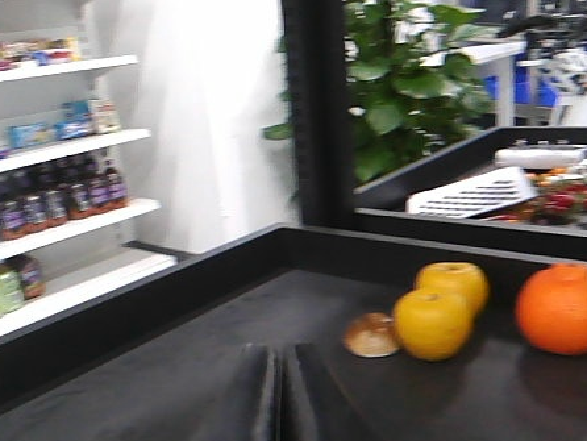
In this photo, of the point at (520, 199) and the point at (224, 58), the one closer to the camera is the point at (520, 199).
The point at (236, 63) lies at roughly 8.3 ft from the camera.
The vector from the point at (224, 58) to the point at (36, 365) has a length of 6.3 ft.
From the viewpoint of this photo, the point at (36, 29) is 8.5 ft away.
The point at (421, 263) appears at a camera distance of 2.9 ft.
